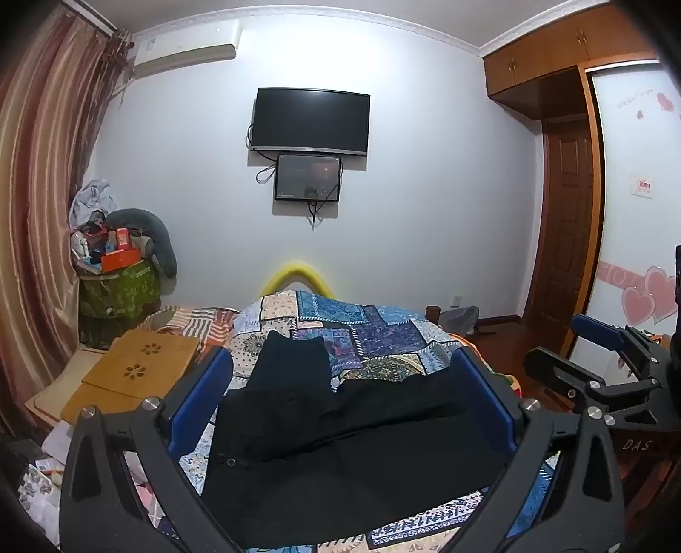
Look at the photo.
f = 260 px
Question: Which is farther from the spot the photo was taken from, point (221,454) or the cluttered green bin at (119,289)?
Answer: Looks like the cluttered green bin at (119,289).

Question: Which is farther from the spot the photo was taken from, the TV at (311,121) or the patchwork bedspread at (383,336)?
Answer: Looks like the TV.

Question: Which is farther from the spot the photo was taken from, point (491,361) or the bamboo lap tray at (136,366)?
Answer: Looks like point (491,361).

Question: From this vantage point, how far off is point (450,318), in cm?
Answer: Around 176.5 cm.

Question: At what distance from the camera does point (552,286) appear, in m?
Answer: I'd say 1.755 m.

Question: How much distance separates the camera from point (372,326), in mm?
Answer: The depth is 898 mm.

